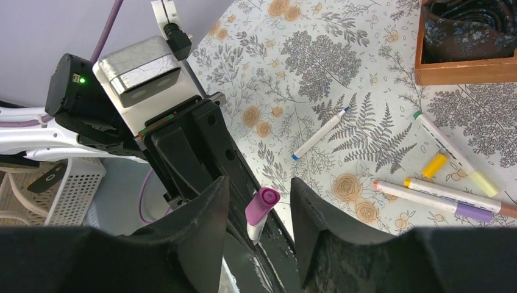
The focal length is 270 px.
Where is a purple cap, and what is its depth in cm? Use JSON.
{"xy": [266, 198], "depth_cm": 14.6}
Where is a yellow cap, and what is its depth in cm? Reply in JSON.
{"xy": [435, 165], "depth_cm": 31.3}
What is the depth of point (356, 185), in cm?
36.7
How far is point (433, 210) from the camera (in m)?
0.313
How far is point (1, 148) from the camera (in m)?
0.347
